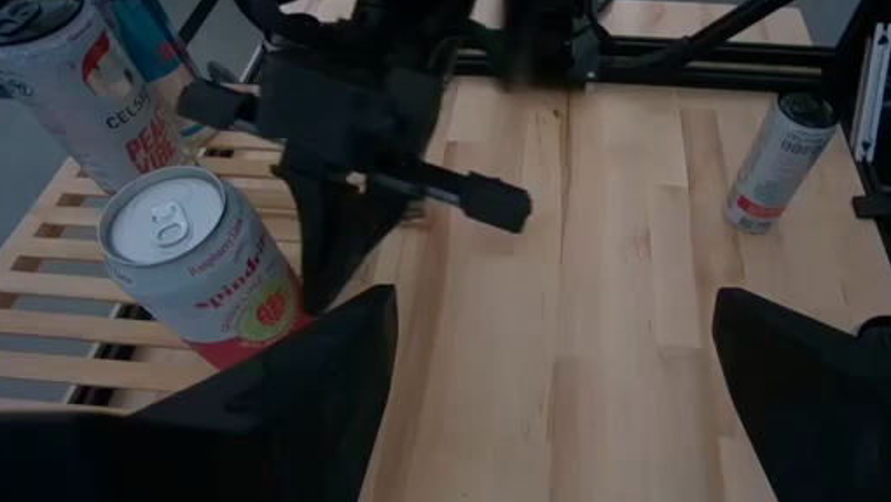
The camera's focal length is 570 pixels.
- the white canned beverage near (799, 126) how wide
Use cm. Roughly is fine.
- About 5 cm
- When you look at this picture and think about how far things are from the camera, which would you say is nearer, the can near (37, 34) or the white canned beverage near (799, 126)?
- The can
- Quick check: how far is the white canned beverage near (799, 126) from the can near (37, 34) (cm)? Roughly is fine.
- About 50 cm
